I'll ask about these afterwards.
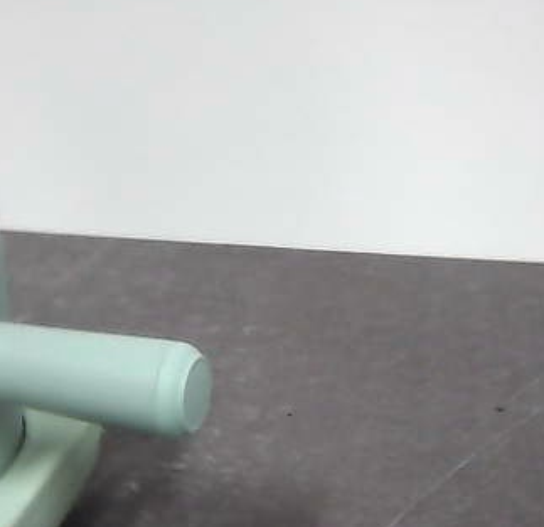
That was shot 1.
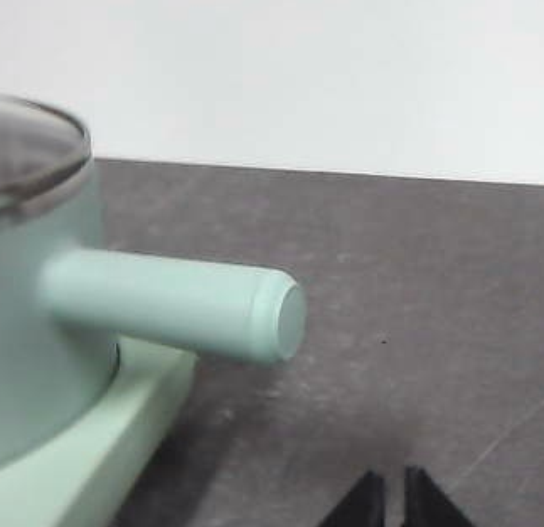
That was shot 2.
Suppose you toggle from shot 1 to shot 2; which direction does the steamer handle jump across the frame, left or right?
right

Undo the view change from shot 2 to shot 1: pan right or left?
left

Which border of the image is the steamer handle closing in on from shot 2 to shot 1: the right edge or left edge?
left edge

